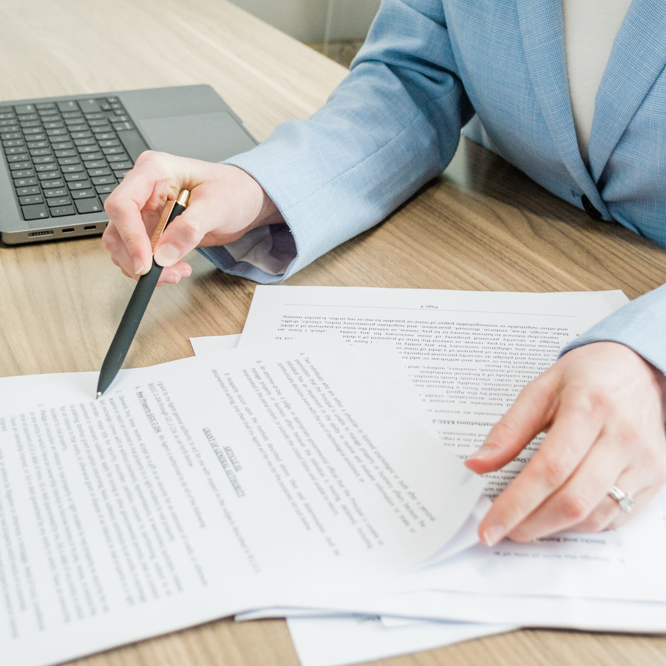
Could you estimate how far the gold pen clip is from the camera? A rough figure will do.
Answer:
60 centimeters from the camera.
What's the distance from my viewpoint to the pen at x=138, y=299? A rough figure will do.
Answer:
Around 58 centimeters.
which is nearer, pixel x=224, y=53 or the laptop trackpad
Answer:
The laptop trackpad is the nearer one.
